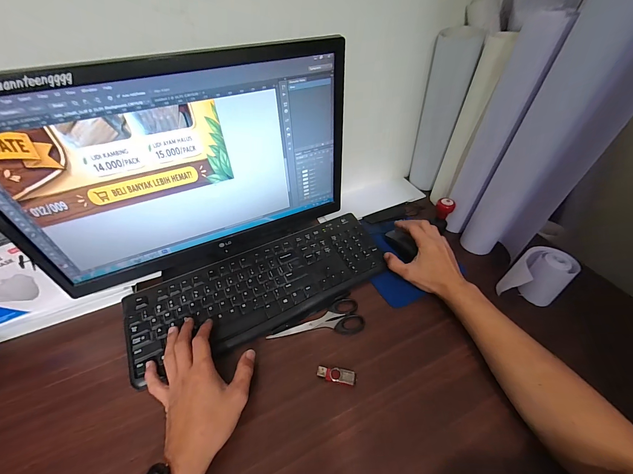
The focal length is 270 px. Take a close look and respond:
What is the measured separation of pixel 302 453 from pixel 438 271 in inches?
12.86

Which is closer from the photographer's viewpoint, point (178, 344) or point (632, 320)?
point (178, 344)

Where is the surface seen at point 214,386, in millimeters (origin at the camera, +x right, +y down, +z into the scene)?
(-124, 182, 332)

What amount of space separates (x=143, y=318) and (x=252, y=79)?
0.383 meters

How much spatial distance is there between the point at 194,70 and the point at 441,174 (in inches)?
21.25

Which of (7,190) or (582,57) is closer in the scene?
(7,190)

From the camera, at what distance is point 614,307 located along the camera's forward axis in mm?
533

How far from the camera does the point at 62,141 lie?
28.5 cm

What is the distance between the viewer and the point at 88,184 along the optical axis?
0.321 m

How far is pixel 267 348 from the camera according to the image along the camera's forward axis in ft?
1.358

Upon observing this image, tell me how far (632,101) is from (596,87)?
0.126ft

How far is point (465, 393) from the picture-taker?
0.366 m

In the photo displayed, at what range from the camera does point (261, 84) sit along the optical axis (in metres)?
0.336

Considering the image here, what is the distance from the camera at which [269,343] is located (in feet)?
1.377

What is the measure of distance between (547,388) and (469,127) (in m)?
0.433

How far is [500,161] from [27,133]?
0.624m

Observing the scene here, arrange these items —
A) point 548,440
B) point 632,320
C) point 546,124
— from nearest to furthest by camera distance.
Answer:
1. point 548,440
2. point 546,124
3. point 632,320

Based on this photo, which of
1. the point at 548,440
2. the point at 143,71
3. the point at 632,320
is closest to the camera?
the point at 143,71

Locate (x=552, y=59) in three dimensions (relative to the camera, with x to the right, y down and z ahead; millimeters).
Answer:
(301, -228, 350)

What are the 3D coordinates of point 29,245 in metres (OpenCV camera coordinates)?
(-0.347, 0.010, 0.331)

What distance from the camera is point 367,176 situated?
27.69 inches

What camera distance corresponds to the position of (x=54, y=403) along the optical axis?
373mm

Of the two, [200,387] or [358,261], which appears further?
[358,261]
